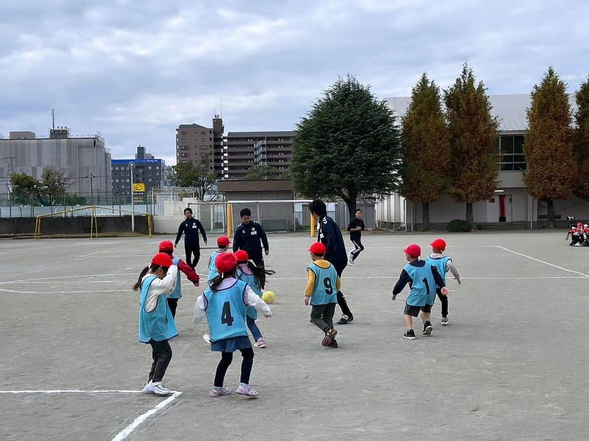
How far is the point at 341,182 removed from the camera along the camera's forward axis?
47876 millimetres

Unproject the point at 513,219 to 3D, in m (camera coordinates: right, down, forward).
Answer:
(17.37, -0.04, 53.10)

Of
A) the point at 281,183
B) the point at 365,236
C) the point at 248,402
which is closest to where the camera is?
the point at 248,402

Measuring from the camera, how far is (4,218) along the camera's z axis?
2081 inches

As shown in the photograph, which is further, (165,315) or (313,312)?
(313,312)

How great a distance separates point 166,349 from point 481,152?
45.2 metres

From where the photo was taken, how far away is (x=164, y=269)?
702cm

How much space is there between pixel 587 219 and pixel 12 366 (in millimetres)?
51647

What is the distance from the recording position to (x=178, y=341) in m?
9.64

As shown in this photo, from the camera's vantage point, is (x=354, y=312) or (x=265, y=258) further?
(x=265, y=258)

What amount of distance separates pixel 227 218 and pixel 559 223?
2626 centimetres

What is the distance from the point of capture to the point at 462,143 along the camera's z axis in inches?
1916

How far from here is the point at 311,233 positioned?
4228 cm

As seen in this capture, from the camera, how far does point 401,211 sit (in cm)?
5660

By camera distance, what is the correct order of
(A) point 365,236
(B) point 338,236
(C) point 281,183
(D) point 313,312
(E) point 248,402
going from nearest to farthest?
1. (E) point 248,402
2. (D) point 313,312
3. (B) point 338,236
4. (A) point 365,236
5. (C) point 281,183

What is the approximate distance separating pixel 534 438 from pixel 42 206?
54782mm

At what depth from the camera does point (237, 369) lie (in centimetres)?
773

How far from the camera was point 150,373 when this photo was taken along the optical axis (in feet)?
22.5

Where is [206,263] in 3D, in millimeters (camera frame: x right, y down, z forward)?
(-3102, 1522, 23608)

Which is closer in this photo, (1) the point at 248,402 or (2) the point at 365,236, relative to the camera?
(1) the point at 248,402

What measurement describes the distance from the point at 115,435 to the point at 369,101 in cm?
4571

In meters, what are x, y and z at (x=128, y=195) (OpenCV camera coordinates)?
(-15.95, -2.35, 64.06)

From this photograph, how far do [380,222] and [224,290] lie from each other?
194 feet
